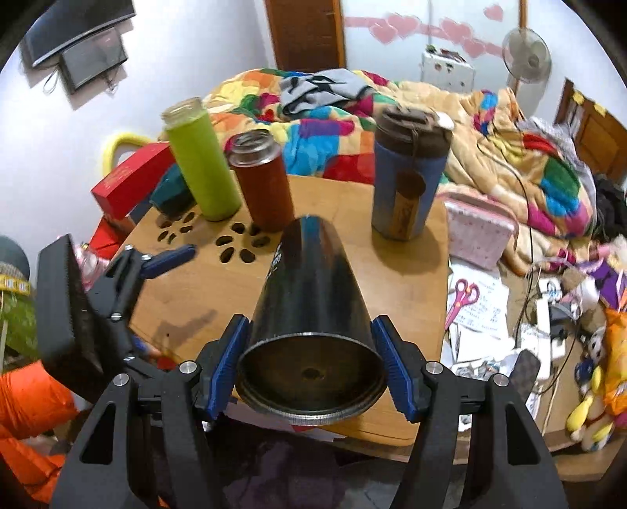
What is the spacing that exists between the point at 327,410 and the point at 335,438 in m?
0.319

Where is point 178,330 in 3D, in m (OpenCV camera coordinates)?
(-0.152, 0.083, 0.247)

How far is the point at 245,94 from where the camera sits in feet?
2.815

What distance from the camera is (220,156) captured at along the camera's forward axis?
0.284m

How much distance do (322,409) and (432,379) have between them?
5.9 cm

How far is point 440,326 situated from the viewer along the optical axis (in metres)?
0.225

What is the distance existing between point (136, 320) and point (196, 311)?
102 millimetres

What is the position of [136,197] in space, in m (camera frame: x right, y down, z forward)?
(-0.478, -0.175, 0.537)

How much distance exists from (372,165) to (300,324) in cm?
50.1

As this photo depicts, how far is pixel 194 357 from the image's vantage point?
0.744 feet

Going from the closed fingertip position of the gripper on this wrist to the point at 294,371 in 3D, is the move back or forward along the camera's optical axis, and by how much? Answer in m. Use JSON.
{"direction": "back", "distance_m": 0.028}

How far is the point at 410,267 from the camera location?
268mm

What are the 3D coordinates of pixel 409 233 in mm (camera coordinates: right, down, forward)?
(119, -32, 265)

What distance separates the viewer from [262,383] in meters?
0.103

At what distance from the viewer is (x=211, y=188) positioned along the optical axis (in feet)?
0.980

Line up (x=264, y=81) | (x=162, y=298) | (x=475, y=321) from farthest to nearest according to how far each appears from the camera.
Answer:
1. (x=264, y=81)
2. (x=475, y=321)
3. (x=162, y=298)

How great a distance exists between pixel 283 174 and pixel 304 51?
2.713m

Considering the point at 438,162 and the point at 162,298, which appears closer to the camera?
the point at 438,162

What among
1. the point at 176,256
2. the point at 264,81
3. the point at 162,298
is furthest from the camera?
the point at 264,81

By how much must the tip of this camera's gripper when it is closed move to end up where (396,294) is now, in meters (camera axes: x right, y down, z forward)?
(0.096, 0.001, 0.121)

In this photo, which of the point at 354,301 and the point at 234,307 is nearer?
the point at 354,301

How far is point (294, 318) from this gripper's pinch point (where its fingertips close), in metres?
0.042

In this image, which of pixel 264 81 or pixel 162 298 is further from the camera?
pixel 264 81

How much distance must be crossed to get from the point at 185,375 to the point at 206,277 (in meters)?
0.237

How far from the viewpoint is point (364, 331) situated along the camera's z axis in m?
0.093

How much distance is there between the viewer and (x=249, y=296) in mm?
266

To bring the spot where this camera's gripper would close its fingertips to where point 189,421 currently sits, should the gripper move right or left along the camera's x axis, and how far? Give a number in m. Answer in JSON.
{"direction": "left", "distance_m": 0.034}
